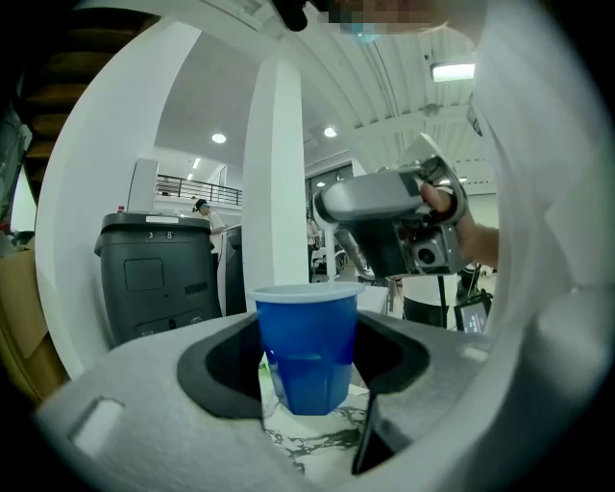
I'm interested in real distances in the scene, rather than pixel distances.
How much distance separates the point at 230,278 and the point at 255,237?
57.9 cm

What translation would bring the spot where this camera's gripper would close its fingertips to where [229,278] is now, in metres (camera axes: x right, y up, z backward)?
(-0.584, -0.187, -0.851)

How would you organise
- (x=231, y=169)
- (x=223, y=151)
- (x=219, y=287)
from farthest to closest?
(x=231, y=169) → (x=223, y=151) → (x=219, y=287)

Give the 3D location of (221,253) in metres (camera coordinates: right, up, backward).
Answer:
(-0.685, -0.065, -1.038)

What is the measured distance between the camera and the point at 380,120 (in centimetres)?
149.8

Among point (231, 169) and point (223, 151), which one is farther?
point (231, 169)

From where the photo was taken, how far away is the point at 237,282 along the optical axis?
0.887 meters

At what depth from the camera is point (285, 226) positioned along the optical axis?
0.555 meters

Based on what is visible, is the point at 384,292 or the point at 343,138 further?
the point at 343,138

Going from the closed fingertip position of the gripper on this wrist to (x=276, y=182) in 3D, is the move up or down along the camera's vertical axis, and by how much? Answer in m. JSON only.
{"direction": "up", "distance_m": 0.294}

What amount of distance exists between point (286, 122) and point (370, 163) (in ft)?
7.478

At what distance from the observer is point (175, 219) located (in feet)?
1.465

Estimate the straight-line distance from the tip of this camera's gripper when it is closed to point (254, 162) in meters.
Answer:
0.680

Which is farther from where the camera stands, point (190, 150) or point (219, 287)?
point (190, 150)

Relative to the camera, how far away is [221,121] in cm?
248.6

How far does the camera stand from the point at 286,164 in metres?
0.562

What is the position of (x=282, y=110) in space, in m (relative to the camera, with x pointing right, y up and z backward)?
(-0.127, 0.636, -0.537)

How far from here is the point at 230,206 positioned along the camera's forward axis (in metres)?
4.274

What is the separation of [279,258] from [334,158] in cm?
476.2

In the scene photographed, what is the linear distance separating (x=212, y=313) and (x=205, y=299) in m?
0.092

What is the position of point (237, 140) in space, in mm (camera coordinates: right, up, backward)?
(-1945, 2861, -3242)

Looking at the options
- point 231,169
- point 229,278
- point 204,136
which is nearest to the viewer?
point 229,278

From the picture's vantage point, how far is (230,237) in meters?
0.926

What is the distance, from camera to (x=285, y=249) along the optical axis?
552mm

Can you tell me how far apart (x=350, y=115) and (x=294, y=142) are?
1.509 meters

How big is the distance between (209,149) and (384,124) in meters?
4.583

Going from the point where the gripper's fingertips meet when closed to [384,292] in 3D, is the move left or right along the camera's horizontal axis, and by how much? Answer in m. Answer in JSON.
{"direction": "right", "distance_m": 0.586}
